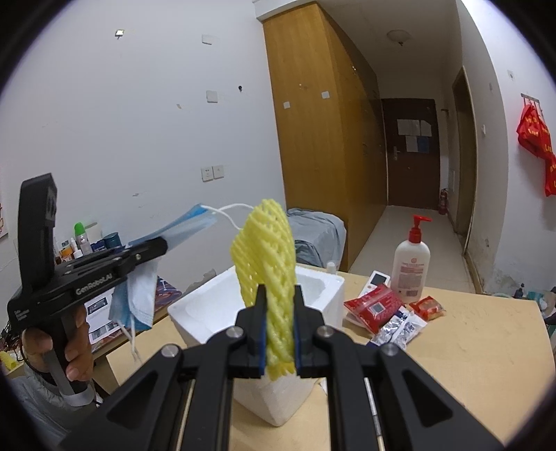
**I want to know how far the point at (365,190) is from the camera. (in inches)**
I'd say 84.2 in.

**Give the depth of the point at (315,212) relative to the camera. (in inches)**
Depth: 70.9 in.

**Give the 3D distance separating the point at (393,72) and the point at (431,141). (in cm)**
Close to 145.4 cm.

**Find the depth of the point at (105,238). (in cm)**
It's roughly 73.9 cm from the lens.

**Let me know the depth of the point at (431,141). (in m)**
I'd estimate 2.763 m.

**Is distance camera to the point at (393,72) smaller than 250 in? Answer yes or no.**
yes

